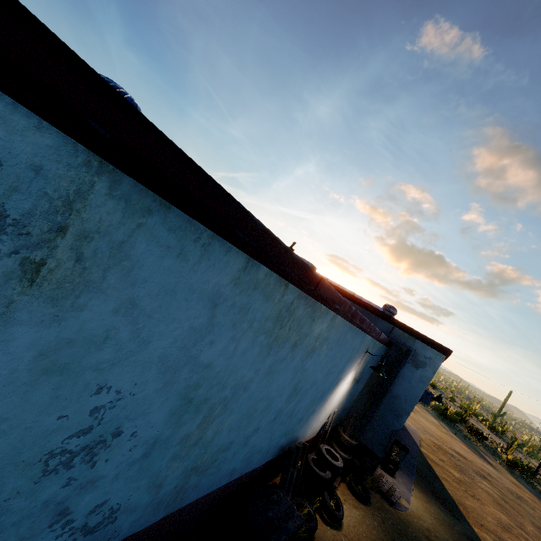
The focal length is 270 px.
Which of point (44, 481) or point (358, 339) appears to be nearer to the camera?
point (44, 481)

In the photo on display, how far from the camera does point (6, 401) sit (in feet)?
4.61

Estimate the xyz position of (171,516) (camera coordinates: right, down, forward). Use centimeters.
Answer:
(-124, 307, 337)

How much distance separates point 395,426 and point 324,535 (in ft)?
15.0

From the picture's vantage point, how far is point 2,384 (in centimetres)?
136

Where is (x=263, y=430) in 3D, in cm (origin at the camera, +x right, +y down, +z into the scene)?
(-12, 258, 436)

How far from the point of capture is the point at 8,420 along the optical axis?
4.79ft

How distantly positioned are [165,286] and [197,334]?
61cm

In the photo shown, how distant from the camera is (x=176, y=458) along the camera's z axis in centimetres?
285

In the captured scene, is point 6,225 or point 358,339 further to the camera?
point 358,339

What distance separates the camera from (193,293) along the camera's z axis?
6.55 feet

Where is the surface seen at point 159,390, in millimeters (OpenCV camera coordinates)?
(-905, 980, 2201)

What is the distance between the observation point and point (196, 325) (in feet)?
7.11

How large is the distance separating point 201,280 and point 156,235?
20.3 inches

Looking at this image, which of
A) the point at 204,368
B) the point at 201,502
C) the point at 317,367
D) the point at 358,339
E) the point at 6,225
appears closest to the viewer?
the point at 6,225

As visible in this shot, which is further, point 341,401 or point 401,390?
point 401,390

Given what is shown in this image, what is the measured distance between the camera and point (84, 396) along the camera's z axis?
1.73 metres

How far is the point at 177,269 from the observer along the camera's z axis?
180cm

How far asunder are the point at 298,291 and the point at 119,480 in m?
2.41

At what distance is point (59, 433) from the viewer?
172 centimetres

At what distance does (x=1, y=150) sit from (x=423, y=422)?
31.6 m

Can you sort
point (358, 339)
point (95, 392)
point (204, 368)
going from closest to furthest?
1. point (95, 392)
2. point (204, 368)
3. point (358, 339)

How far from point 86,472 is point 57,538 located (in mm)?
643
